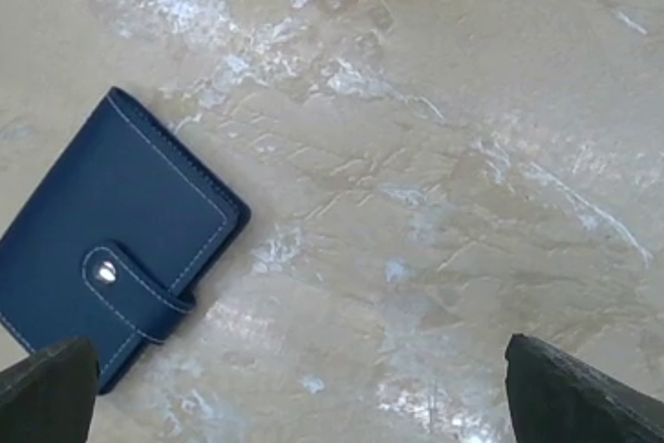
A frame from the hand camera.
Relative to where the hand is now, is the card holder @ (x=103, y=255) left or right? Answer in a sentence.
The card holder lies to the gripper's left.
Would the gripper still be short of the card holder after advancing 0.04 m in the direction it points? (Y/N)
Y.
